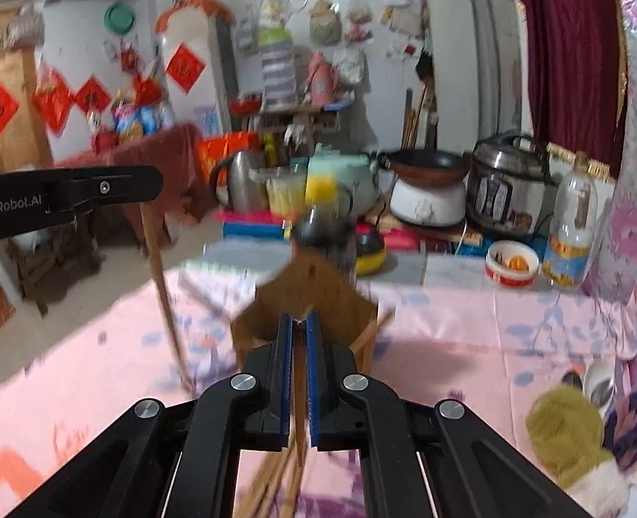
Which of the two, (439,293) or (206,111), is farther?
(206,111)

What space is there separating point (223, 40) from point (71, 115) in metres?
1.40

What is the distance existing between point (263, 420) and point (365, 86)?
2.40 meters

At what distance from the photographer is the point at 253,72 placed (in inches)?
84.92

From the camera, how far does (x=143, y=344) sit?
460mm

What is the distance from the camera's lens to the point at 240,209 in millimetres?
1057

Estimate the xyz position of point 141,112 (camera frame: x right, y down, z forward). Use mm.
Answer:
(-1088, -899, 1519)

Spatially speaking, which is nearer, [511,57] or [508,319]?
[508,319]

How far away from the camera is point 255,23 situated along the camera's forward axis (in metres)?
1.91

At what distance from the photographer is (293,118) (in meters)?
2.00

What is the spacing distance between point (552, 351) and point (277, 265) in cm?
61.7

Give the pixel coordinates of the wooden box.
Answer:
(305, 304)

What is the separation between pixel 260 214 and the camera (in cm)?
105.2

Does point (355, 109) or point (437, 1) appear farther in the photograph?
point (355, 109)

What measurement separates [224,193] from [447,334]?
919mm

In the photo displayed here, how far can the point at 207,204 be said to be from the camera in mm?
2235

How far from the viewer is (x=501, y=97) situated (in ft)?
5.31

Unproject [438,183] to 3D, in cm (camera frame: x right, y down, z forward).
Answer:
(31.4, -19.2, 74.3)
